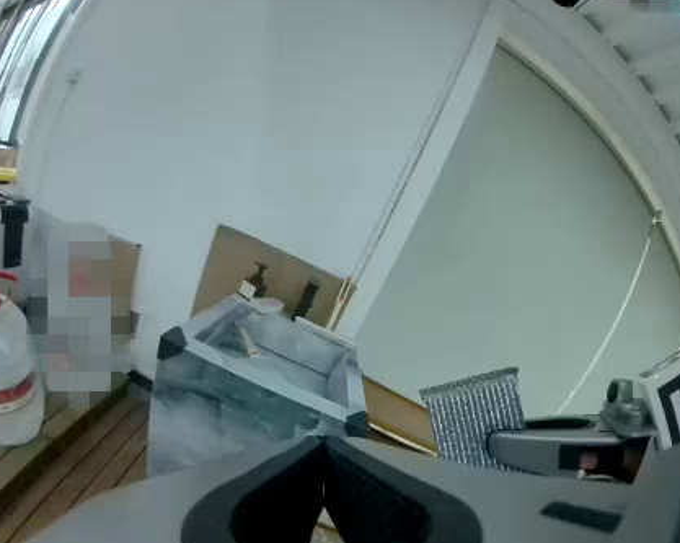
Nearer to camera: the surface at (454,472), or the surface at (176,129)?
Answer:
the surface at (454,472)
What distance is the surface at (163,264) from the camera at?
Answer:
960 mm
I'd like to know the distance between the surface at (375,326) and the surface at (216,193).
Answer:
924 mm
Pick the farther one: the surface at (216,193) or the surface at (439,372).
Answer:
the surface at (439,372)
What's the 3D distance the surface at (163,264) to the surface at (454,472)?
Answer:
1226 mm
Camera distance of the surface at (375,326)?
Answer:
1151 mm
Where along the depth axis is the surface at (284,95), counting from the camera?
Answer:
914 mm
